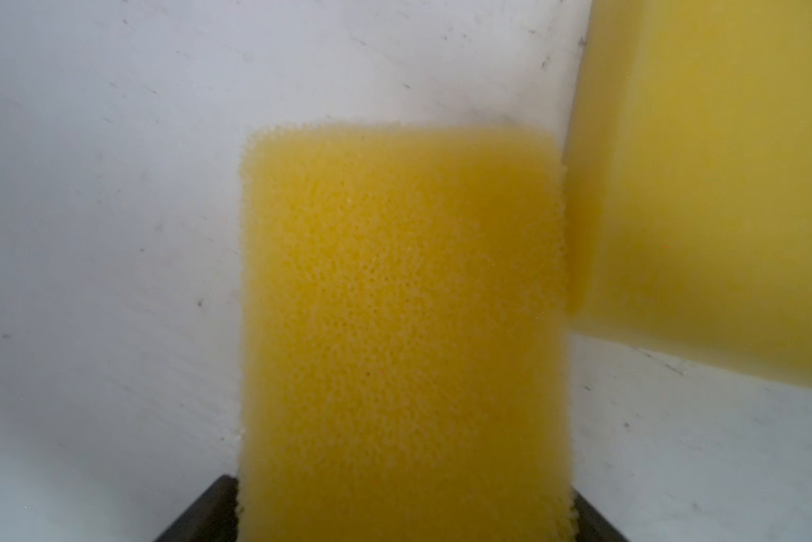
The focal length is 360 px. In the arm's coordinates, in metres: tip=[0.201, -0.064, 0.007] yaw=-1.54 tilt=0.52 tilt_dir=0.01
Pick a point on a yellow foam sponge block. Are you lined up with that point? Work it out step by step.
Yellow foam sponge block: at (731, 139)
Where the gripper would land: (383, 486)
Offset right in the picture ≈ 0.070 m
Offset up in the picture ≈ 0.079 m
Picture right, in the arm's axes = (cos(yaw), sin(yaw)) = (cos(-1.54), sin(-1.54)) = (0.031, -1.000)
Picture up, in the arm's axes = (-sin(yaw), cos(yaw)) = (1.000, 0.031)
Move = offset right · picture right + offset up · picture up = 0.070 · (0.031, -1.000) + 0.079 · (1.000, 0.031) = (0.081, -0.068) m
Goal = tip + move = (0.201, -0.064) + (0.081, -0.068) = (0.282, -0.132) m
Distance to move = √(0.081² + (-0.068)²) = 0.106 m
Lined up (within 0.02 m)? 0.106 ≥ 0.02, so no
